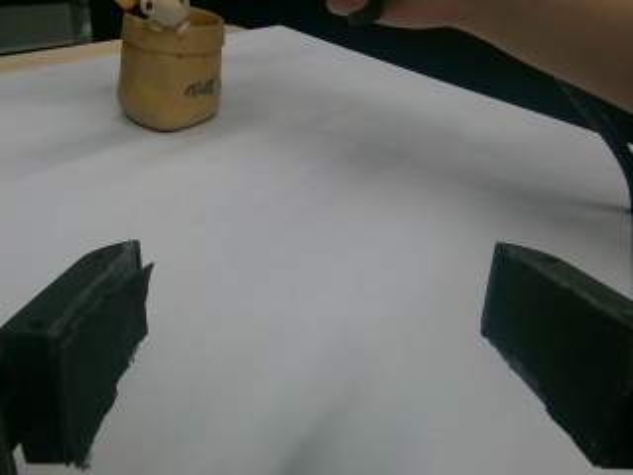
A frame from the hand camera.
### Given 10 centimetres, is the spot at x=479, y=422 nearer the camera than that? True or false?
false

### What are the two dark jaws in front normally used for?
They are used to grip and pick up objects.

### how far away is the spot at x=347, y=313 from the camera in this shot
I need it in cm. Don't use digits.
twenty-two centimetres

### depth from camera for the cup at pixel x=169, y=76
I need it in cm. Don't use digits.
thirty centimetres

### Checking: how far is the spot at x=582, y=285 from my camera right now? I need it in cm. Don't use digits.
eight centimetres

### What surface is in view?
A plain white tabletop

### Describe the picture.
Two dark gripper jaws face a mostly empty white surface, with a tan pot-like container holding a small figure at the back and a person's arm at the upper right.

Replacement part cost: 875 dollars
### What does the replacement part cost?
875 dollars

